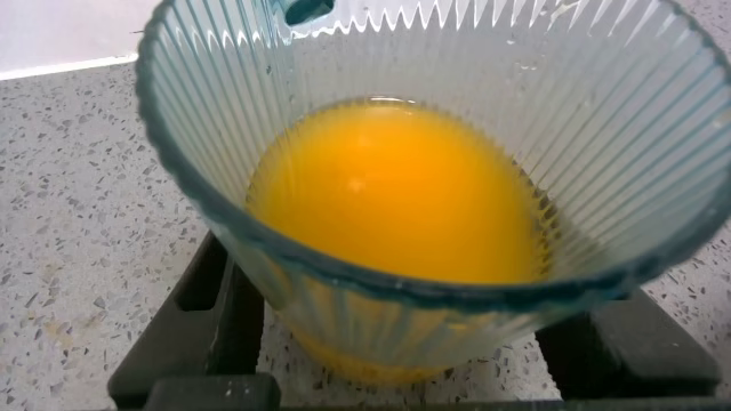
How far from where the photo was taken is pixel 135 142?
17.7 cm

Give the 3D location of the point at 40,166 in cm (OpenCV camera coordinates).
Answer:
(-14.7, -1.8, 16.8)

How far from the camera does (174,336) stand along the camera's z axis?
0.069 meters

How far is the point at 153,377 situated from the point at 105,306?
9.2 centimetres

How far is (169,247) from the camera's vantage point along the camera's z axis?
148 millimetres

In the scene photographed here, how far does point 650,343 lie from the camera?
0.066 metres

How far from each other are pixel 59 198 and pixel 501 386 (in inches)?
7.60

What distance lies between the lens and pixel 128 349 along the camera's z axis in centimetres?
12.6

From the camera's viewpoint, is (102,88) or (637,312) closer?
(637,312)

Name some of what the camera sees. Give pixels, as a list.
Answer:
- liquid (400,194)
- cup (343,69)

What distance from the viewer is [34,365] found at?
0.123 meters

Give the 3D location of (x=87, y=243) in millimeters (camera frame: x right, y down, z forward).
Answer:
(-110, 16, 148)

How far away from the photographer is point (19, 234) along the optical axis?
5.89 inches

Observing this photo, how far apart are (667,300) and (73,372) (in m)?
0.217

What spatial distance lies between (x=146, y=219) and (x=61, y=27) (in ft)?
0.407

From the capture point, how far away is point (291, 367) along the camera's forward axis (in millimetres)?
126

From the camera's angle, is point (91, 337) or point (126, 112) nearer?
point (91, 337)

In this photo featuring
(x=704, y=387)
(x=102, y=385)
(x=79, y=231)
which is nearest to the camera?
(x=704, y=387)
